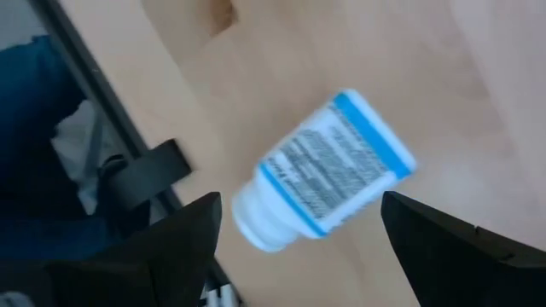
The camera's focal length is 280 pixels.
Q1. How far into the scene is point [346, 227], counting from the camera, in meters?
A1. Looking through the camera, point [346, 227] is about 0.170 meters away.

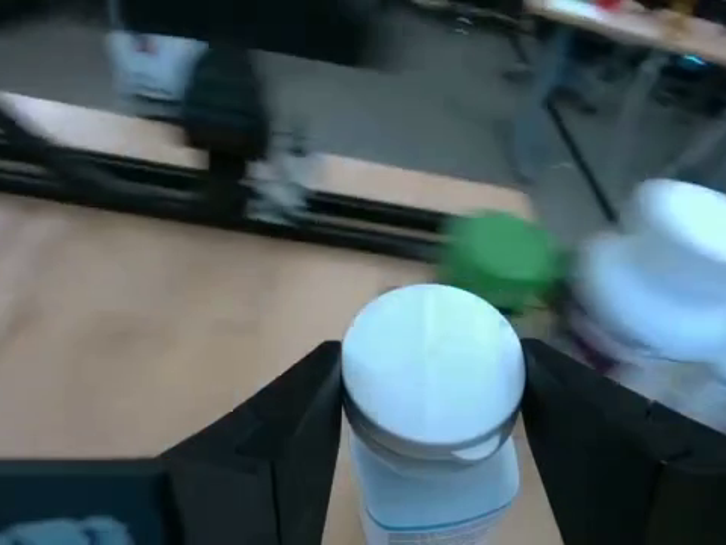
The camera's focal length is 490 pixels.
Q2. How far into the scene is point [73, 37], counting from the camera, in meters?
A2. Looking through the camera, point [73, 37] is about 2.426 meters away.

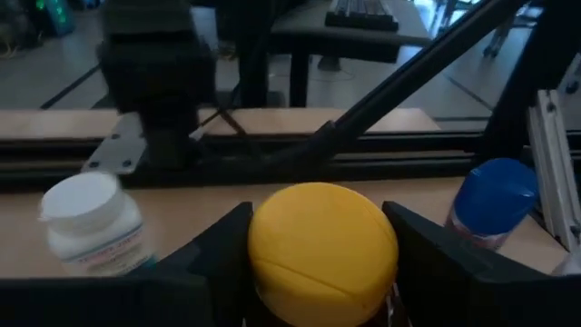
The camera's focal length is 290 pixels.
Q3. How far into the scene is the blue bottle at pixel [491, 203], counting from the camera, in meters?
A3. Looking through the camera, the blue bottle at pixel [491, 203] is about 0.178 meters away.

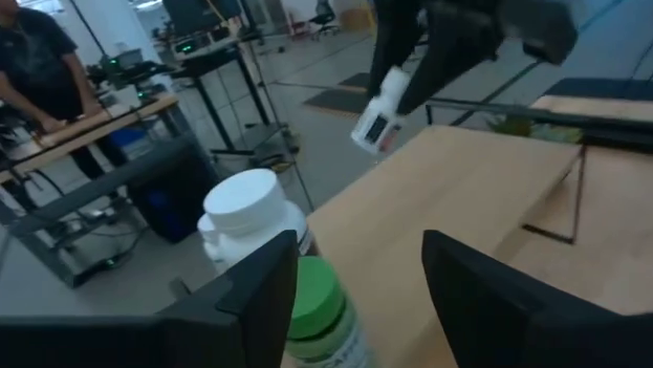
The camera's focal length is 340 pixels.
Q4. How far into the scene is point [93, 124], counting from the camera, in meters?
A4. Looking through the camera, point [93, 124] is about 2.159 meters away.

